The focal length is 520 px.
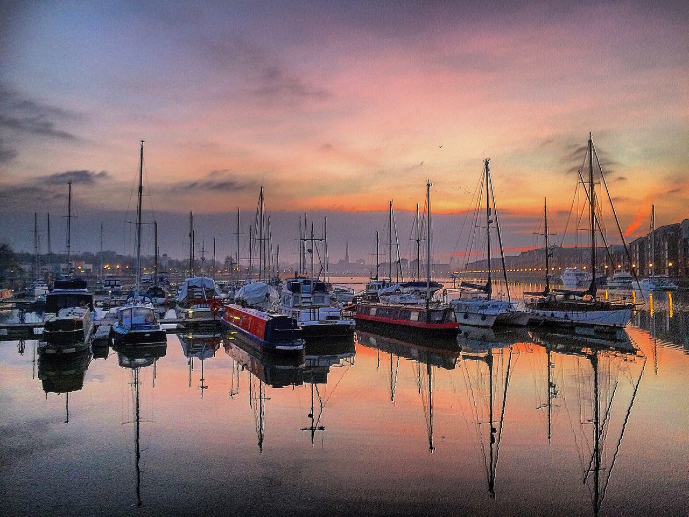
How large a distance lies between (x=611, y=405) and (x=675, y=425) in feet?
9.39

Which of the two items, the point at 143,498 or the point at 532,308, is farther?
the point at 532,308

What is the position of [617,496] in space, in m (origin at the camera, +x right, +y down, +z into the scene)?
(6.59, 5.75, 12.46)

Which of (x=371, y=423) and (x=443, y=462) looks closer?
(x=443, y=462)

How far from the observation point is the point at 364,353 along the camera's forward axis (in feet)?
121

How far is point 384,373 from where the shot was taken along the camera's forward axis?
2864 centimetres

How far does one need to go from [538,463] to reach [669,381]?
14.9 metres

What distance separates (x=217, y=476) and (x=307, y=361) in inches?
746

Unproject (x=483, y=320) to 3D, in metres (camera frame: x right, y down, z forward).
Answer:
(13.21, 5.88, 49.22)

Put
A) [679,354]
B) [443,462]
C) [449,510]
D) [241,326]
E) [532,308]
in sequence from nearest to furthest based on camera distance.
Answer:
[449,510] < [443,462] < [679,354] < [241,326] < [532,308]

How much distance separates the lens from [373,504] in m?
11.8

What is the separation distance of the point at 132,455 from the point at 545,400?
53.3 feet

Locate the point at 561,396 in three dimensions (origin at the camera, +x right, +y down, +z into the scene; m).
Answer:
(9.53, 6.04, 22.66)

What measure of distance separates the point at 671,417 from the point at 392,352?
19681 mm

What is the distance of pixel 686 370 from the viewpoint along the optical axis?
91.4ft

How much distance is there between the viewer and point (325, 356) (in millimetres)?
34562

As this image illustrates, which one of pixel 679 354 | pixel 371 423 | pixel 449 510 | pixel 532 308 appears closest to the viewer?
pixel 449 510

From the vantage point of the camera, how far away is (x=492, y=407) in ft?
68.9

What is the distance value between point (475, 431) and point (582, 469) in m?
4.15

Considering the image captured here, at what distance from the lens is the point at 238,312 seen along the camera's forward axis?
4434cm

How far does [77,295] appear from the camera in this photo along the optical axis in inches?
2152

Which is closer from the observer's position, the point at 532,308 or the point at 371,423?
the point at 371,423

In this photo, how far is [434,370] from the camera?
29.2 metres
